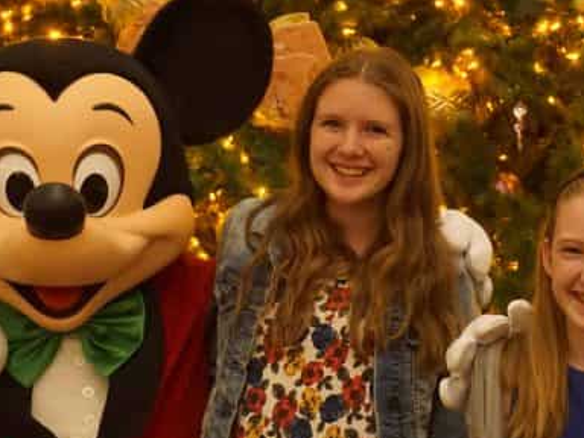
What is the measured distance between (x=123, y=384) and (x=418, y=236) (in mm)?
533

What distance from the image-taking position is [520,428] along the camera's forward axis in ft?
6.30

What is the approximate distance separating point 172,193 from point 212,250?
3.52 feet

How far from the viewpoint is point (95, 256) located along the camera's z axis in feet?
6.82

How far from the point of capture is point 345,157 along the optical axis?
2.13 meters

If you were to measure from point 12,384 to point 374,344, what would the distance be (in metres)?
0.58

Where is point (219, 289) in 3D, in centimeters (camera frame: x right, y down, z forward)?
(-12, 12, 221)

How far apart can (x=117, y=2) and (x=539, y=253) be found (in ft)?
4.57

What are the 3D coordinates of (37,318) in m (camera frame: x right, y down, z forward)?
(-0.40, 0.16, 2.15)

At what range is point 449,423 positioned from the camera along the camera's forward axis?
6.90 feet

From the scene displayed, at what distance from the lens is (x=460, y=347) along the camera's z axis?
1.99 m

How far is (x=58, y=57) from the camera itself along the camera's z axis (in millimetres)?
2199

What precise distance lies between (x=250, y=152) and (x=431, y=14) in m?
0.75

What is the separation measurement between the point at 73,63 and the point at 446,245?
680mm

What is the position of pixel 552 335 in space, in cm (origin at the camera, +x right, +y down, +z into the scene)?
(40, 18, 197)

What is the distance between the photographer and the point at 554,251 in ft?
6.45

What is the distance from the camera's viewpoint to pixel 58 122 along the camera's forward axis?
213 centimetres

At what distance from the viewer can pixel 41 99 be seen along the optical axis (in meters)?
2.15
